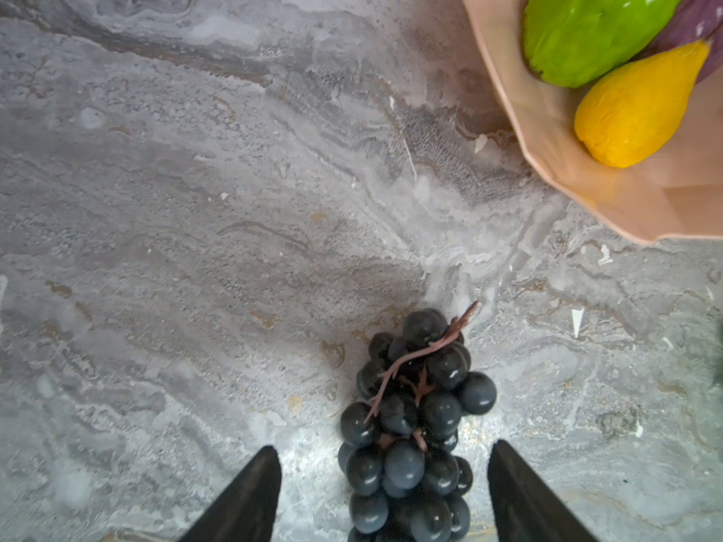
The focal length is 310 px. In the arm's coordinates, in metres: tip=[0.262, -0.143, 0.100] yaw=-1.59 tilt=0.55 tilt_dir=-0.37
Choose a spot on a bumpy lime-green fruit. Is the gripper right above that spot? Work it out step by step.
Bumpy lime-green fruit: pixel (583, 37)
Going straight down, the gripper lands at: (359, 410)
Gap right in the picture ~ 0.117 m
Gap up in the picture ~ 0.175 m
Picture right, in the arm's axes = (cos(yaw), sin(yaw)) = (cos(-1.59), sin(-1.59)) = (-0.019, -1.000)
Picture up, in the arm's axes = (-sin(yaw), cos(yaw)) = (1.000, -0.019)
Move = gap right * picture right + gap up * picture up = 0.117 * (-0.019, -1.000) + 0.175 * (1.000, -0.019) = (0.173, -0.120) m
New position = tip + move = (0.262, -0.143) + (0.173, -0.120) = (0.435, -0.263) m
Distance to move = sqrt(0.173**2 + (-0.120)**2) = 0.211 m
Lined up (within 0.02 m)? 0.211 >= 0.02, so no
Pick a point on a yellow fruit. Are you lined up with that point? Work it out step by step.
Yellow fruit: pixel (632, 108)
Going straight down, the gripper lands at: (359, 410)
Gap right in the picture ~ 0.147 m
Gap up in the picture ~ 0.143 m
Picture right, in the arm's axes = (cos(yaw), sin(yaw)) = (cos(-1.59), sin(-1.59)) = (-0.019, -1.000)
Picture up, in the arm's axes = (-sin(yaw), cos(yaw)) = (1.000, -0.019)
Move = gap right * picture right + gap up * picture up = 0.147 * (-0.019, -1.000) + 0.143 * (1.000, -0.019) = (0.140, -0.150) m
New position = tip + move = (0.262, -0.143) + (0.140, -0.150) = (0.402, -0.293) m
Distance to move = sqrt(0.140**2 + (-0.150)**2) = 0.205 m
Lined up (within 0.02 m)? 0.205 >= 0.02, so no
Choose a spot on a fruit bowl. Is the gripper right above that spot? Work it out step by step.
Fruit bowl: pixel (706, 182)
Going straight down, the gripper lands at: (359, 410)
Gap right in the picture ~ 0.219 m
Gap up in the picture ~ 0.115 m
Picture right, in the arm's axes = (cos(yaw), sin(yaw)) = (cos(-1.59), sin(-1.59)) = (-0.019, -1.000)
Picture up, in the arm's axes = (-sin(yaw), cos(yaw)) = (1.000, -0.019)
Move = gap right * picture right + gap up * picture up = 0.219 * (-0.019, -1.000) + 0.115 * (1.000, -0.019) = (0.111, -0.221) m
New position = tip + move = (0.262, -0.143) + (0.111, -0.221) = (0.373, -0.364) m
Distance to move = sqrt(0.111**2 + (-0.221)**2) = 0.247 m
Lined up (within 0.02 m)? 0.247 >= 0.02, so no
